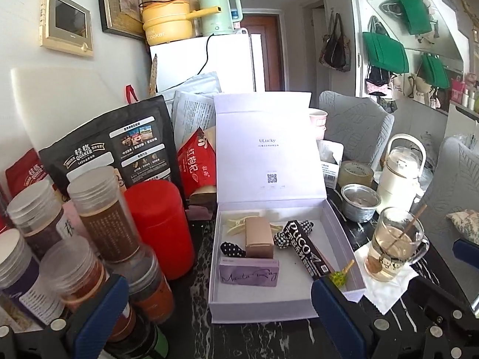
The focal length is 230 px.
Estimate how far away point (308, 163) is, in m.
0.439
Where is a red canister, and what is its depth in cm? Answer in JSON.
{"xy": [154, 201], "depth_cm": 30.6}
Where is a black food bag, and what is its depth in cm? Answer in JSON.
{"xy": [131, 138], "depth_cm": 35.5}
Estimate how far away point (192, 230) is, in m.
0.476
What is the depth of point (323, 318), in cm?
9.0
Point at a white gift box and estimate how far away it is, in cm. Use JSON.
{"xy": [269, 164], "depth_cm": 44.8}
